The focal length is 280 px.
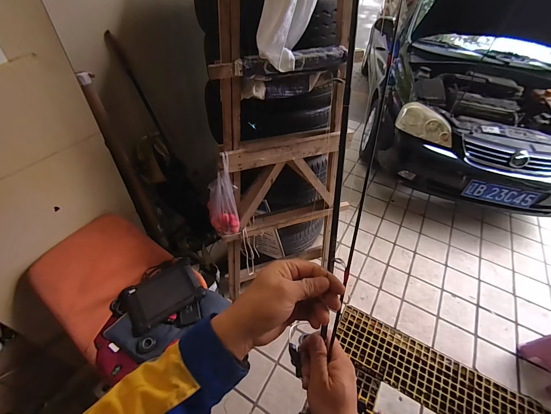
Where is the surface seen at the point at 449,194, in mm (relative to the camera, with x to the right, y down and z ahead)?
(1270, -92, 2025)

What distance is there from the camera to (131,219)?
127.6 cm

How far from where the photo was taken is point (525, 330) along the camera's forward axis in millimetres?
1624

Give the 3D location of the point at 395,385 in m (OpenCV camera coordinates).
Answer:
(0.618, 0.921, 1.430)

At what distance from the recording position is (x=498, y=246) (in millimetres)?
2098

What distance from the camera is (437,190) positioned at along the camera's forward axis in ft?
6.781

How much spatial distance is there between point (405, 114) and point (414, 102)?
9.4cm

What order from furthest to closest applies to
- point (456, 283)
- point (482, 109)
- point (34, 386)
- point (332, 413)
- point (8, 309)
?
point (482, 109)
point (456, 283)
point (34, 386)
point (8, 309)
point (332, 413)

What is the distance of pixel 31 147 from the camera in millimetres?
884

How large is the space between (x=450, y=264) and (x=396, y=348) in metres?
0.778

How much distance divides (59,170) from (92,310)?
21.57 inches

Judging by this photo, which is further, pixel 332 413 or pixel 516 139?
pixel 516 139

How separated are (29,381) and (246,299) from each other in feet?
5.029

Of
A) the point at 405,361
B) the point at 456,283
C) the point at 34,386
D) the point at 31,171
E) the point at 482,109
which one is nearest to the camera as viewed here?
the point at 31,171

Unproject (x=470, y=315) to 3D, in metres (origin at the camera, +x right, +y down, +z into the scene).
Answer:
(1.198, 0.664, 1.701)

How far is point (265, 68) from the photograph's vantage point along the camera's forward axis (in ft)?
3.019

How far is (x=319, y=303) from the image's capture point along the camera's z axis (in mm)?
368

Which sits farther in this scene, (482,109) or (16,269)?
(482,109)

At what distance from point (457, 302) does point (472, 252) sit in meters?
0.496

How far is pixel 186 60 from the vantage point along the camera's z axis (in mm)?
1326

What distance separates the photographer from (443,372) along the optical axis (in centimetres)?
147.3

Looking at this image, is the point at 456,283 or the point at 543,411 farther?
the point at 456,283

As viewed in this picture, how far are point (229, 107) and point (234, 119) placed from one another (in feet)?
0.152
